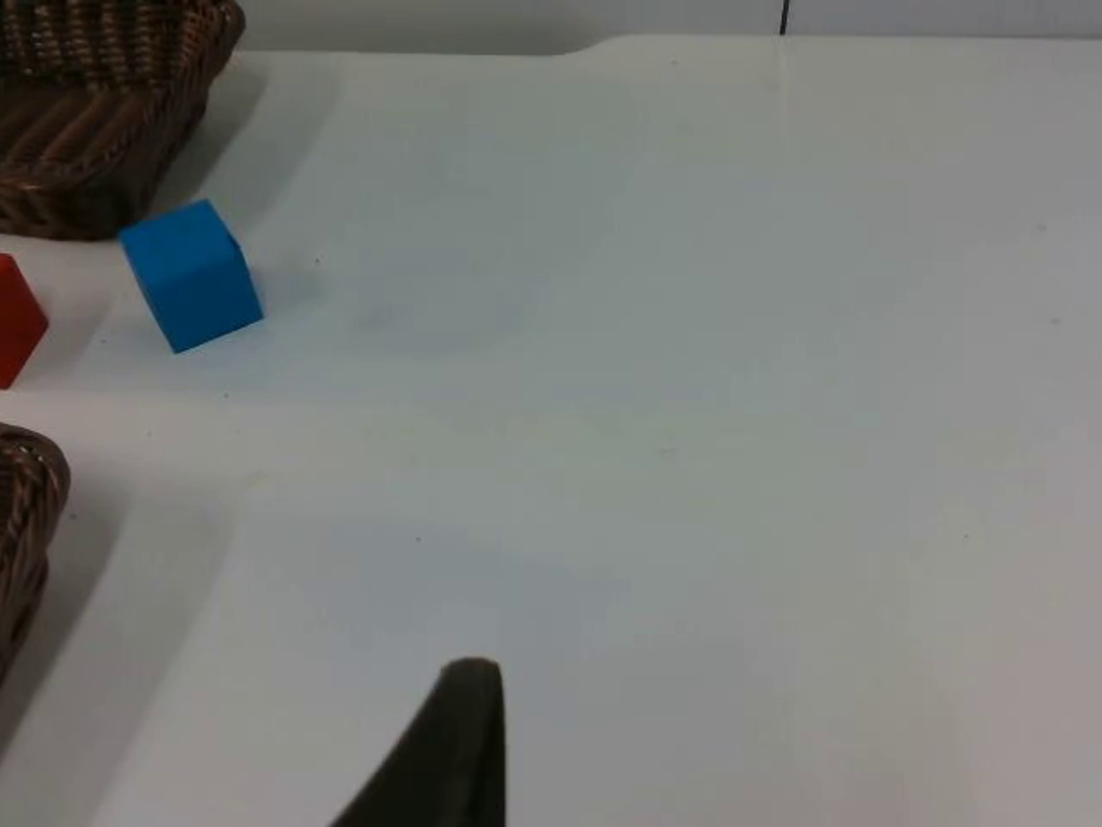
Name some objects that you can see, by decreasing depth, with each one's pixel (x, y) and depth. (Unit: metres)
1. brown wicker basket: [99, 97]; 0.683 m
2. blue cube: [191, 273]; 0.521 m

